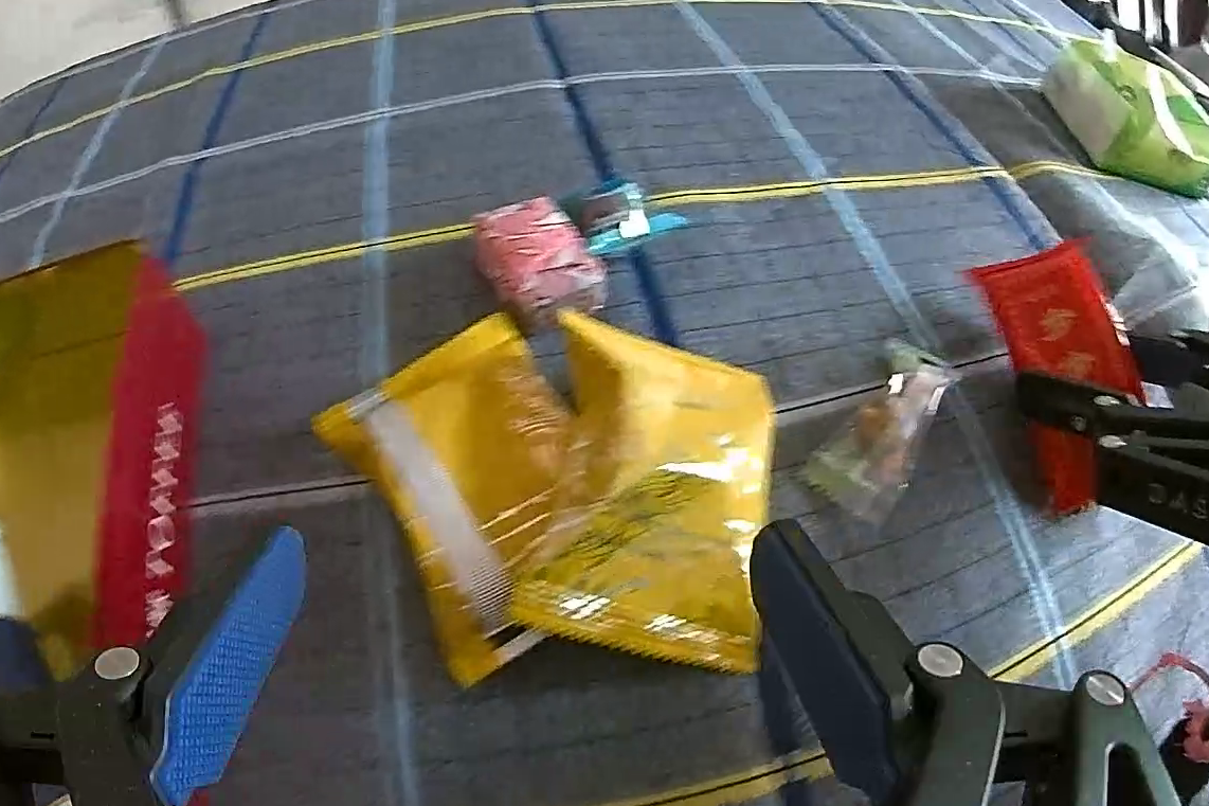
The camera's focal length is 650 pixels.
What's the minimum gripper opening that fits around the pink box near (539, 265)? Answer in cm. 3.7 cm
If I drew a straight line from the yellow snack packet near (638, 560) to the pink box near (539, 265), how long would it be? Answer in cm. 10.6 cm
